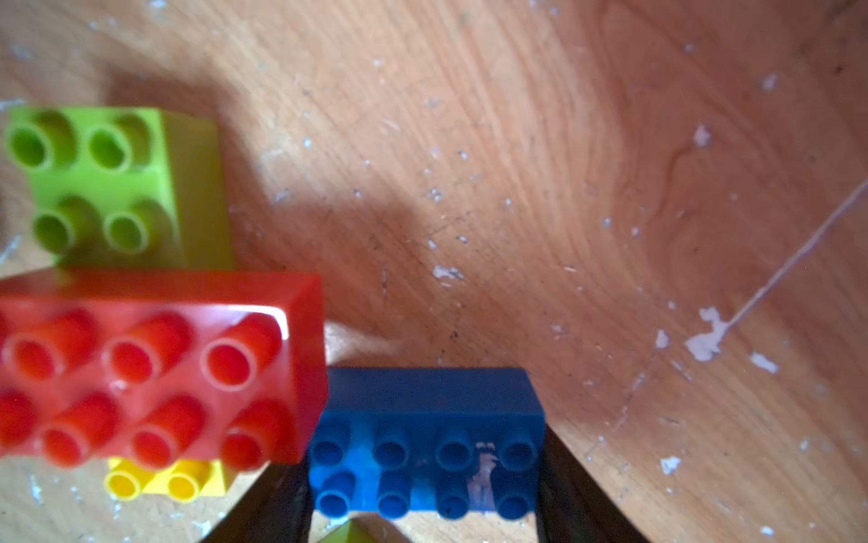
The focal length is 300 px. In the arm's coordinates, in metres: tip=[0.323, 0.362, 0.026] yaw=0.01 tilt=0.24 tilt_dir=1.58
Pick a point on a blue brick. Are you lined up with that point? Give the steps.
Blue brick: at (424, 442)
Going straight down, the gripper lands at: (427, 438)
Gap right in the image ≈ -0.001 m
Gap up in the image ≈ 0.012 m
Image right, in the arm's axes = (cos(yaw), sin(yaw)) = (cos(0.01), sin(0.01)) = (1.000, 0.010)
Image up, in the arm's axes = (-sin(yaw), cos(yaw)) = (-0.010, 1.000)
Move = gap right · image right + gap up · image up = -0.001 · (1.000, 0.010) + 0.012 · (-0.010, 1.000) = (-0.001, 0.012) m
New position = tip + move = (0.323, 0.362) + (-0.001, 0.012) = (0.322, 0.374) m
Distance to move = √((-0.001)² + 0.012²) = 0.012 m
Lined up (within 0.02 m)? 0.012 < 0.02, so yes
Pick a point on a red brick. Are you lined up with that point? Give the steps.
Red brick: at (155, 371)
Going straight down, the gripper lands at: (427, 438)
Gap right in the image ≈ -0.046 m
Gap up in the image ≈ 0.043 m
Image right, in the arm's axes = (cos(yaw), sin(yaw)) = (cos(0.01), sin(0.01)) = (1.000, 0.010)
Image up, in the arm's axes = (-sin(yaw), cos(yaw)) = (-0.010, 1.000)
Move = gap right · image right + gap up · image up = -0.046 · (1.000, 0.010) + 0.043 · (-0.010, 1.000) = (-0.046, 0.043) m
New position = tip + move = (0.323, 0.362) + (-0.046, 0.043) = (0.277, 0.405) m
Distance to move = √((-0.046)² + 0.043²) = 0.063 m
Lined up (within 0.02 m)? 0.063 ≥ 0.02, so no
